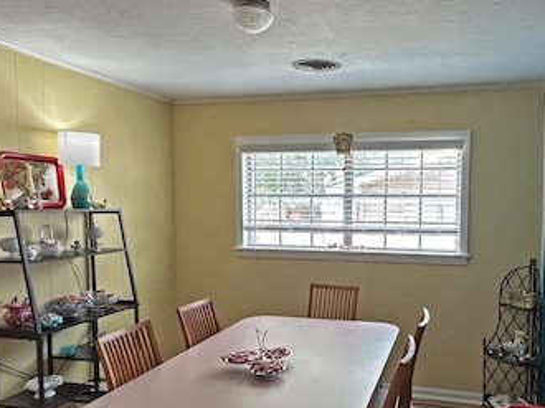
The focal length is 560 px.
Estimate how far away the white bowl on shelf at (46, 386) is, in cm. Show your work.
Opposite edges: (23, 389), (63, 384)
Physical size ~ 21.8 cm
Size in pixels = sqrt((63 - 23)**2 + (389 - 384)**2) = 40 px
Distance from the camera = focal length * physical size / size in pixels = 560 * 21.8 / 40 = 305.2 cm
